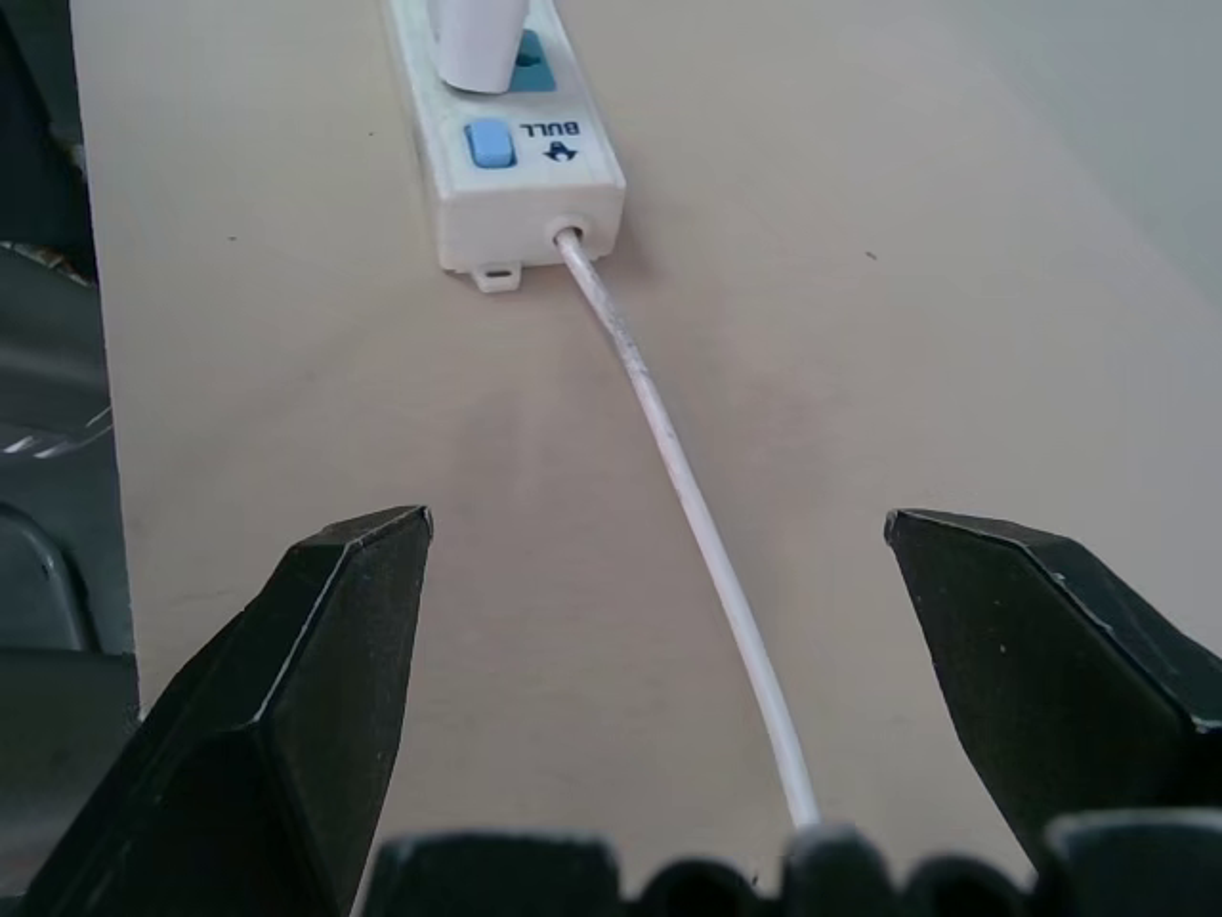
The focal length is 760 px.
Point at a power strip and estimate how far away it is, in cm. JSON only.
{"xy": [520, 163], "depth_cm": 23.2}
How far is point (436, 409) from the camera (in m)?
0.230
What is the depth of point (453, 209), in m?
0.227
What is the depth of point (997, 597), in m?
0.079
